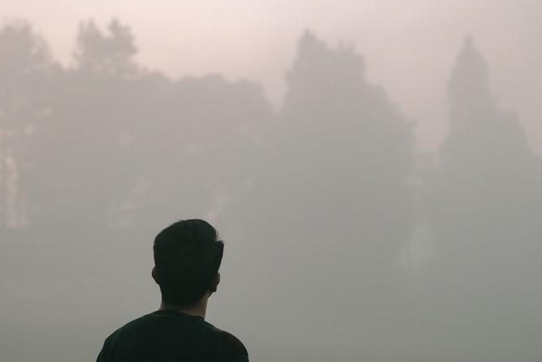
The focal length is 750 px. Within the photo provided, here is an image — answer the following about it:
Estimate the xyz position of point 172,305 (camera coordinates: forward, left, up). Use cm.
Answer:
(284, 38, -48)

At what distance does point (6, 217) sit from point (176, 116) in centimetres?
1379

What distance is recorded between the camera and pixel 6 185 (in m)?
48.0

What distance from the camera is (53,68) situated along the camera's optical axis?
162 ft

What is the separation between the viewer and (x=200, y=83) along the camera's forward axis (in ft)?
183

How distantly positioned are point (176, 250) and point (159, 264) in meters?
0.08

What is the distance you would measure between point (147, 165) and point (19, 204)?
348 inches

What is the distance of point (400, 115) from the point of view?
49.9 metres

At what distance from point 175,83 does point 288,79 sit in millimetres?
9627

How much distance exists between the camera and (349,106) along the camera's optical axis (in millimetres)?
48120

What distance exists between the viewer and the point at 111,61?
1950 inches

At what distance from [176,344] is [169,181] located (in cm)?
4793

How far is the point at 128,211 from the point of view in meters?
47.3

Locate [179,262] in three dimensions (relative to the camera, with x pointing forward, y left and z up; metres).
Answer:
(2.84, 0.35, -0.31)

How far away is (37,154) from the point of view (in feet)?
150

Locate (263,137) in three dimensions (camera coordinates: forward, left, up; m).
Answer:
(51.72, 0.60, 2.96)

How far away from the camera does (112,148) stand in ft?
151

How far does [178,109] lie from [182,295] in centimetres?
5128
